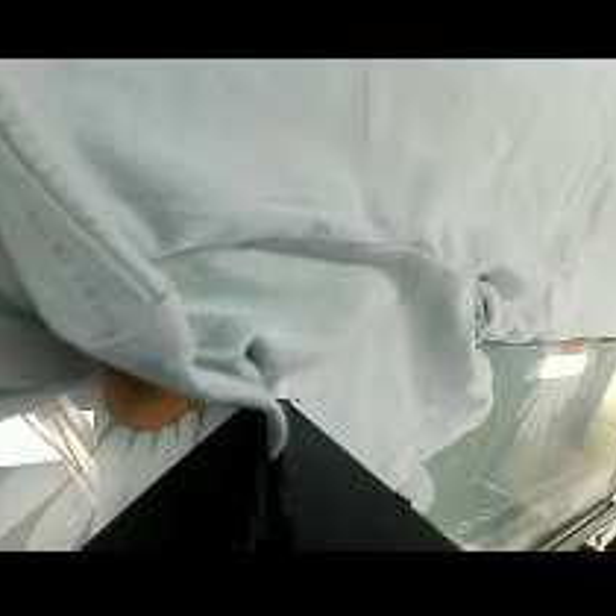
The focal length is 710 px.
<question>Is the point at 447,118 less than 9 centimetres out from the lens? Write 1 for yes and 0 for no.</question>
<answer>0</answer>
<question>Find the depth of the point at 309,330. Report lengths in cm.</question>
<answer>I'd estimate 20.0 centimetres.</answer>
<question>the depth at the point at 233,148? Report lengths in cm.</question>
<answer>16.1 centimetres or so.</answer>
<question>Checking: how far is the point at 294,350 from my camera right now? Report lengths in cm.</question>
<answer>19.4 centimetres, roughly.</answer>
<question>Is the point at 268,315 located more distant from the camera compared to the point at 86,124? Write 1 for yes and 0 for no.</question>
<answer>1</answer>
